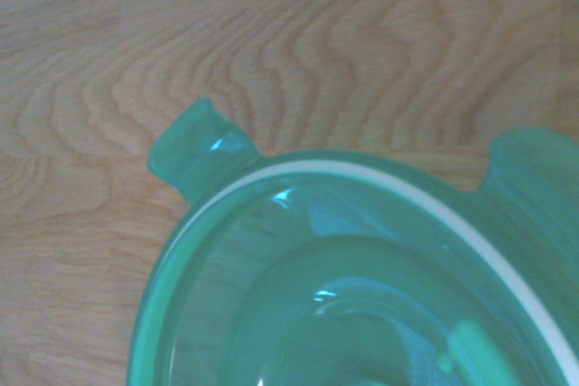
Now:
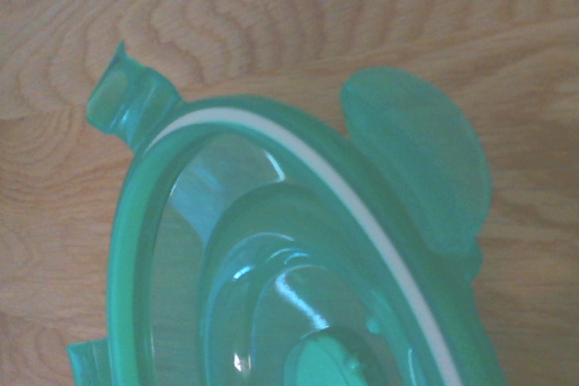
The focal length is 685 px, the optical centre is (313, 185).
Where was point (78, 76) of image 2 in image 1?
[45, 129]
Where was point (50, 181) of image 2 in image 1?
[16, 220]
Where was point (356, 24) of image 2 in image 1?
[278, 127]
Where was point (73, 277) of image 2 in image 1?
[34, 309]
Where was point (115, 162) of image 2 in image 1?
[75, 211]
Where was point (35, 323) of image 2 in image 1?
out of view
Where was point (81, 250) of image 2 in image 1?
[42, 285]
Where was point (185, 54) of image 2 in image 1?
[140, 127]
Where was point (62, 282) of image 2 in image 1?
[24, 312]
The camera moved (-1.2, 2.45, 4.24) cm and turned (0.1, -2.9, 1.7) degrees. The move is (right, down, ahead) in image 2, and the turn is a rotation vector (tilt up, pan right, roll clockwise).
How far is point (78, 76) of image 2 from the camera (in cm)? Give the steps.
Match in image 1: (45, 129)
Lens distortion: small
Corrected for the turn = (45, 129) rotated by (-0.1, 2.9, -1.7) degrees = (83, 139)
Shift in y = 139 - 76 = 63 px
Pixels from centre = 139 - 185 = -46 px
Depth = (focal length * move down - pixels from centre * move ahead) / shift = (685 * 2.45 - (-46) * 4.24) / 63 = (1678.25 - (-195.04)) / 63 = 1873.29 / 63 = 29.7 cm
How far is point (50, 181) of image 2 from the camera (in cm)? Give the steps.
Match in image 1: (16, 220)
Lens distortion: small
Corrected for the turn = (16, 220) rotated by (-0.1, 2.9, -1.7) degrees = (57, 229)
Shift in y = 229 - 181 = 48 px
Pixels from centre = 229 - 185 = 44 px
Depth = (focal length * move down - pixels from centre * move ahead) / shift = (685 * 2.45 - 44 * 4.24) / 48 = (1678.25 - 186.56) / 48 = 1491.69 / 48 = 31.1 cm
